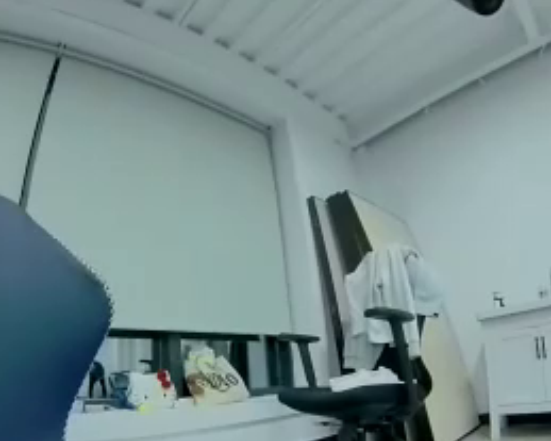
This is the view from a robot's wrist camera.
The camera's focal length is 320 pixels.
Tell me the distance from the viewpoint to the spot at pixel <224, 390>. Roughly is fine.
1.50 metres.
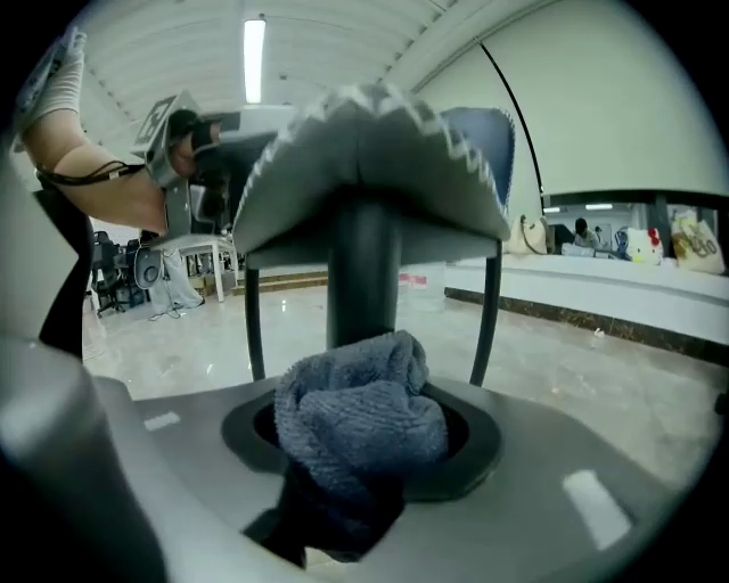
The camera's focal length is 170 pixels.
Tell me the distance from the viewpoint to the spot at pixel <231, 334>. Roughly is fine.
0.84 metres.
